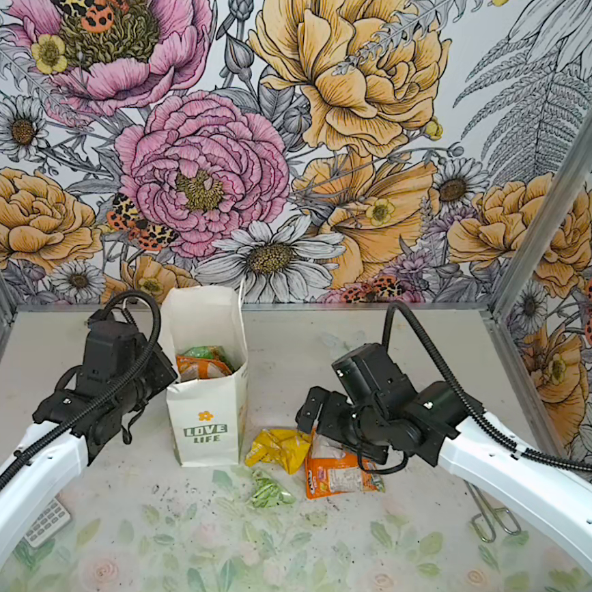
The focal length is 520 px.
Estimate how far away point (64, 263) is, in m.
1.181
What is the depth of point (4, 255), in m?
1.162
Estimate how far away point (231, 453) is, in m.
0.942
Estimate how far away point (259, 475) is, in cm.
94.4
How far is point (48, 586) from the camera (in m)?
0.841
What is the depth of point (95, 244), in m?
1.140
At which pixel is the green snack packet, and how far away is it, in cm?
(214, 352), 98.3 cm
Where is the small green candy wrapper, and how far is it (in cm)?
(267, 492), 89.5 cm
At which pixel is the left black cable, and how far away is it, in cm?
(158, 340), 62.5 cm
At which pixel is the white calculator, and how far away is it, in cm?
(55, 515), 89.6 cm
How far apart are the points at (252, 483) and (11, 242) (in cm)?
73.4
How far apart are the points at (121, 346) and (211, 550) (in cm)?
43.4
